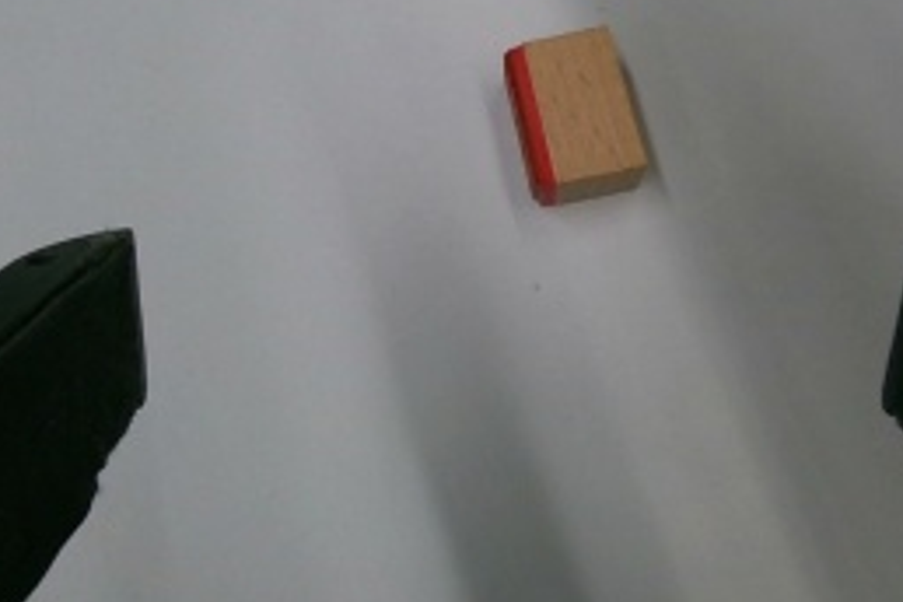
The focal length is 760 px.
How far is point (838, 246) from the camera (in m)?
0.169
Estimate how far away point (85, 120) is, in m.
0.194
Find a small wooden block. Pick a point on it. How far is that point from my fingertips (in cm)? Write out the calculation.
Where the fingertips would meet: pixel (496, 240), depth ≈ 11.2 cm
Small wooden block: pixel (579, 117), depth ≈ 16.8 cm
Forward = object depth - fingertip depth = 16.8 - 11.2 = 5.6 cm
Right of the fingertips ≈ 2.3 cm
Down from the fingertips ≈ -2.4 cm
Straight-line distance = √(forward² + right² + down²) = √(5.6² + 2.3² + (-2.4)²) = 6.5 cm
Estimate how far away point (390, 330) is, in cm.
17.1
